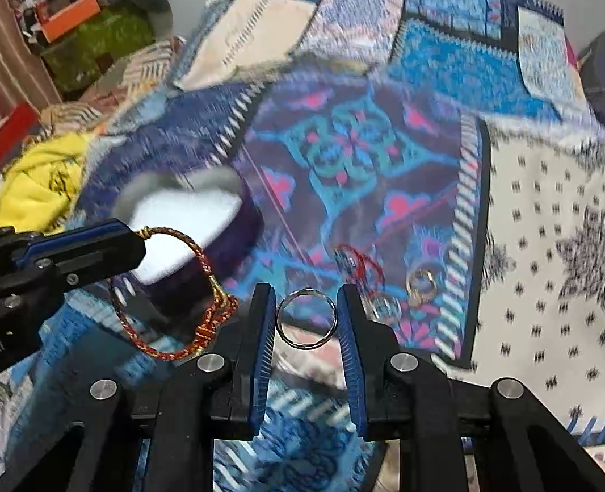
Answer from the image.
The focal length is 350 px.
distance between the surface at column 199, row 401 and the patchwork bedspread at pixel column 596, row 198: 28.1cm
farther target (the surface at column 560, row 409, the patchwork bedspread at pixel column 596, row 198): the patchwork bedspread at pixel column 596, row 198
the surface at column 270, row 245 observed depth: 23.5cm
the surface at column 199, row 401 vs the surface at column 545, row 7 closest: the surface at column 199, row 401
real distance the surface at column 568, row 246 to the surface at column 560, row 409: 12.2cm
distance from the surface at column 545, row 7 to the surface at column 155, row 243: 78.9cm
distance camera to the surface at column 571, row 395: 12.0cm
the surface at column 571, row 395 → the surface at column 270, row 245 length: 20.3cm
